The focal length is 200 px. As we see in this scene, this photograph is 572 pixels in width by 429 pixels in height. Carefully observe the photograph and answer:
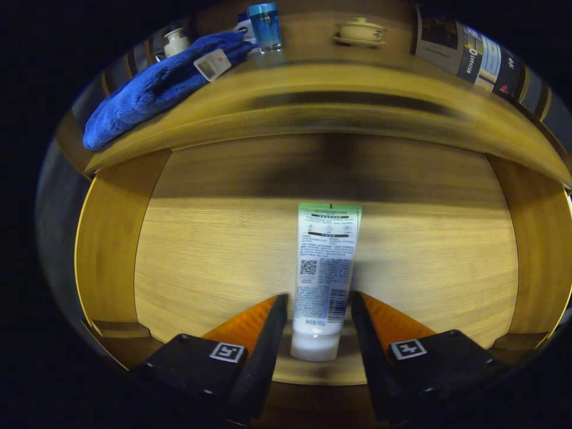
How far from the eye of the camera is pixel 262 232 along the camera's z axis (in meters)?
0.182

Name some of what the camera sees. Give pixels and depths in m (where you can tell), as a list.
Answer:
- tube (325,268)
- open drawer (218,238): 0.188 m
- countertop (325,89)

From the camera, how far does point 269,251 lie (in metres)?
0.176

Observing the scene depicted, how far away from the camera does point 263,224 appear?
18.4 cm

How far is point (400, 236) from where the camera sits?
0.157m

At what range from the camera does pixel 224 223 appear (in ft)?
0.630

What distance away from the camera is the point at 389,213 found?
165mm

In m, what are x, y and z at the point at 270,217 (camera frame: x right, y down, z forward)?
(-0.015, 0.003, 0.185)

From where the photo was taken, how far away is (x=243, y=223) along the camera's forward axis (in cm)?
18.8

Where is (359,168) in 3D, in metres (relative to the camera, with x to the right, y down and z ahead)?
(0.074, -0.055, 0.186)

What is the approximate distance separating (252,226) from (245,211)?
0.063 ft

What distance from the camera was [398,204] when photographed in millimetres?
166
